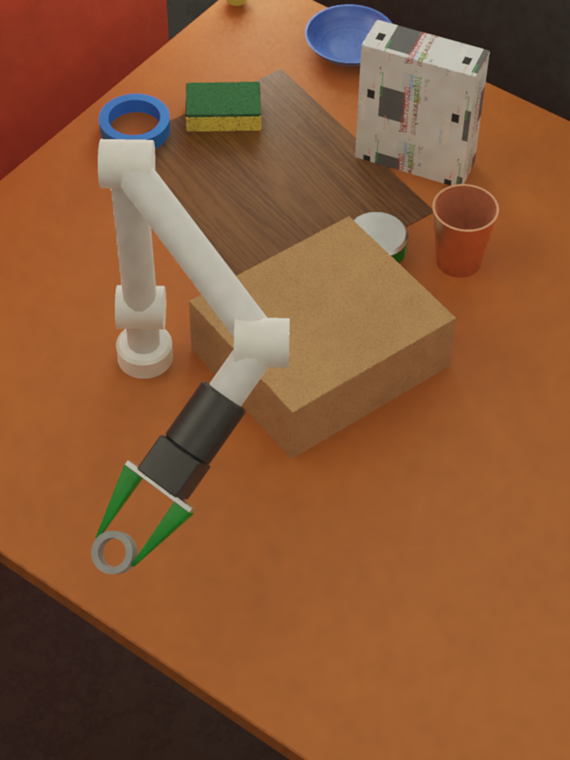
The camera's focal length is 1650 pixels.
In this image, is point (127, 562) over 10 feet away from the camera?
No
Quick one: point (461, 544) nearer the lens than point (150, 113)?
Yes
What depth does the camera see point (130, 168) at in feet?
6.0 feet
